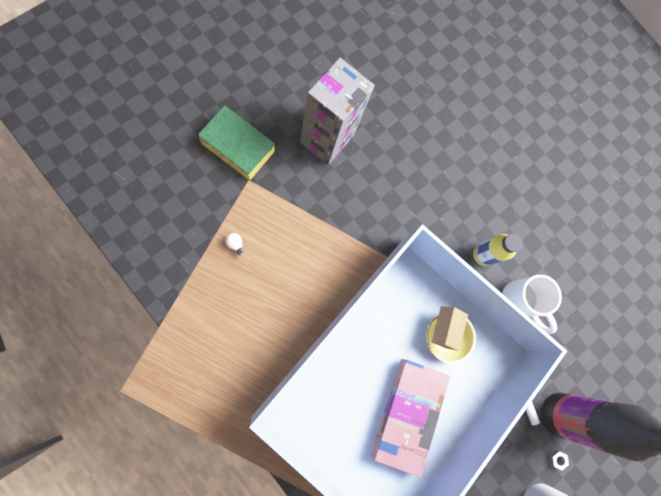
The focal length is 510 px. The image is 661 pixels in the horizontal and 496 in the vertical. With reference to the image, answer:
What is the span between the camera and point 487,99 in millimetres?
995

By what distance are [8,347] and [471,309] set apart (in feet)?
4.255

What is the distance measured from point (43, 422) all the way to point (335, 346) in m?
1.031

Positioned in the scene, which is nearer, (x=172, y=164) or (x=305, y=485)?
(x=305, y=485)

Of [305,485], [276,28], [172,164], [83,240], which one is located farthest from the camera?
[83,240]

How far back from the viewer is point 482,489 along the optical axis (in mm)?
857

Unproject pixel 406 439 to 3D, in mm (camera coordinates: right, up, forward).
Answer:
(122, -308, 817)

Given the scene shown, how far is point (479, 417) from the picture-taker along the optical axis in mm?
865

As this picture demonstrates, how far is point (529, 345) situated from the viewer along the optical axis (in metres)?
0.876

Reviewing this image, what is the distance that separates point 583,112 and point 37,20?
1.051m

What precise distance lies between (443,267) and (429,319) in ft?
0.321

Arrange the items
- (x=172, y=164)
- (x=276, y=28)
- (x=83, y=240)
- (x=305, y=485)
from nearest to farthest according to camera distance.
(x=305, y=485) → (x=172, y=164) → (x=276, y=28) → (x=83, y=240)

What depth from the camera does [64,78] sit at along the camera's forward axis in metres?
0.901

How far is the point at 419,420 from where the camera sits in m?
0.825

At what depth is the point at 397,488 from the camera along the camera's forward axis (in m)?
0.838

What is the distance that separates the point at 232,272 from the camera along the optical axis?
87.4 cm

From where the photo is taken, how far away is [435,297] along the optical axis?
2.971 ft

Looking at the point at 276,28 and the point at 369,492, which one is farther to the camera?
the point at 276,28

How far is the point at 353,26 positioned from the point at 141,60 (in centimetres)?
40.4

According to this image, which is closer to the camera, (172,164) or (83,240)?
(172,164)

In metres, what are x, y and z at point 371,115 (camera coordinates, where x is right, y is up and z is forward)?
(0.077, 0.251, 0.959)

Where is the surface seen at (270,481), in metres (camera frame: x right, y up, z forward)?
(-0.173, -0.673, 1.461)

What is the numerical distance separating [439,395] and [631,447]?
0.897 feet
